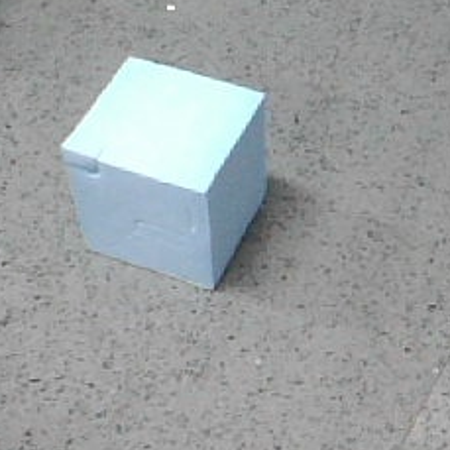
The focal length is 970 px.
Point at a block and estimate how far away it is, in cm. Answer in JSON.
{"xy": [166, 164], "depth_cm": 36.4}
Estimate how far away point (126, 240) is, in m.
0.400
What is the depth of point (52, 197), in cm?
43.4
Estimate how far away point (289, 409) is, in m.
0.372
